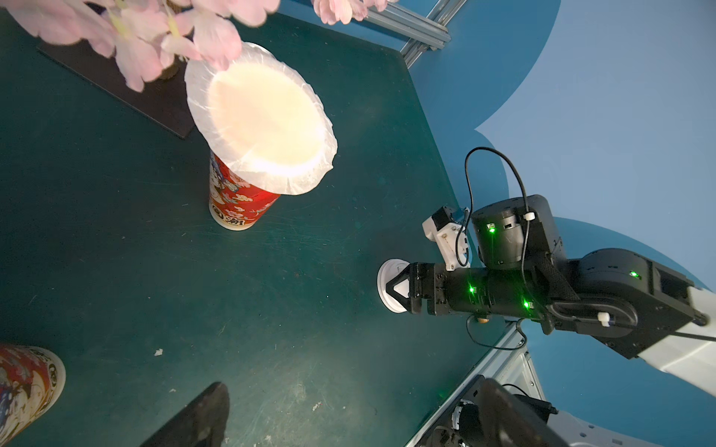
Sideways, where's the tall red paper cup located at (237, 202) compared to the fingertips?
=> Left: 10.9 cm
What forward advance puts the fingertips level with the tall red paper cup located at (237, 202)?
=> 16.3 cm
